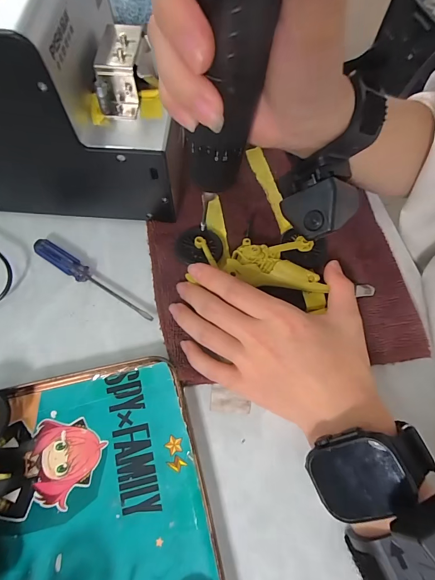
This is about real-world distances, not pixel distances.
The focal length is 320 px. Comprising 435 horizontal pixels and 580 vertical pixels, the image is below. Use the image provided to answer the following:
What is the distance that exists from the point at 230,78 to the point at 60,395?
0.22m

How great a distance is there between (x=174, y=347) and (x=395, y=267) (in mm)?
187

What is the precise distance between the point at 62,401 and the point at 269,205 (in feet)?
0.76

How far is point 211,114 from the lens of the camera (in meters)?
0.14

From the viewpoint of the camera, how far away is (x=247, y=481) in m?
0.21

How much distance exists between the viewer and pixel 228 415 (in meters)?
0.23

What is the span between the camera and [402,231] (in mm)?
296

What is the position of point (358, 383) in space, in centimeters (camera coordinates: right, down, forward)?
(8.5, 5.7, 19.7)

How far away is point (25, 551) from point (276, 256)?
0.26 metres

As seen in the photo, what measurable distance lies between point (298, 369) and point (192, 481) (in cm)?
10.2

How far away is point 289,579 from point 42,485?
0.17 meters

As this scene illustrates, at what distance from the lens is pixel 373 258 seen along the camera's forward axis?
0.27 metres

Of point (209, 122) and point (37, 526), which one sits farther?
point (37, 526)

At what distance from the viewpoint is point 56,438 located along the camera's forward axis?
0.21 m

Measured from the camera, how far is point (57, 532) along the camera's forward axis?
190 mm

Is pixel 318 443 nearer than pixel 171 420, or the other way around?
pixel 318 443

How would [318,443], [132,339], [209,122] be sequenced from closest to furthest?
[209,122] → [318,443] → [132,339]

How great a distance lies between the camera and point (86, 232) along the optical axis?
28.5 cm

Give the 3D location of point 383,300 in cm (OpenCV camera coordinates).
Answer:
(12.8, 0.9, 25.6)

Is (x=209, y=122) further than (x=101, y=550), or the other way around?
(x=101, y=550)

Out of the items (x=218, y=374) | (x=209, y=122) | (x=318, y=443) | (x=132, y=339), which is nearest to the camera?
(x=209, y=122)

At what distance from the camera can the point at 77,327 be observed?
25.0cm

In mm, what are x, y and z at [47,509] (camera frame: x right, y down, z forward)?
(-111, 143, 196)
